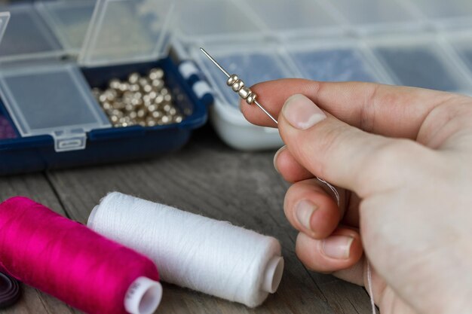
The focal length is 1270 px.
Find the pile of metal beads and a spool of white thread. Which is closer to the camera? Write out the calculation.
Pile of metal beads: pixel (139, 101), depth ≈ 59.1 cm
Spool of white thread: pixel (193, 248), depth ≈ 45.7 cm
Comparison: 45.7 < 59.1
Closer: spool of white thread
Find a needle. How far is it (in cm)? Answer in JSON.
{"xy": [229, 75], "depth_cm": 47.2}
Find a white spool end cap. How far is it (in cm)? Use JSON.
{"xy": [273, 274], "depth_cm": 45.6}
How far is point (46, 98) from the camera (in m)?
0.571
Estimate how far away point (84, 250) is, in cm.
44.3
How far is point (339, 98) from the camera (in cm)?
48.2
